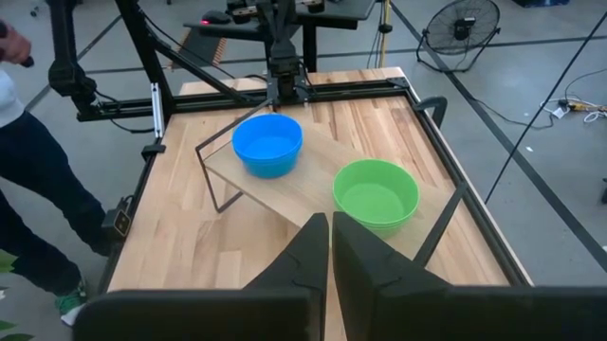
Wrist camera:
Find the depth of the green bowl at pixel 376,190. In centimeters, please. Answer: About 47.9 cm
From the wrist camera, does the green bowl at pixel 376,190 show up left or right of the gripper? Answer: Right
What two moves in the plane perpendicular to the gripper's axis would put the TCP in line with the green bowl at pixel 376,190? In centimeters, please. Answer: Right 10.5 cm, down 14.0 cm
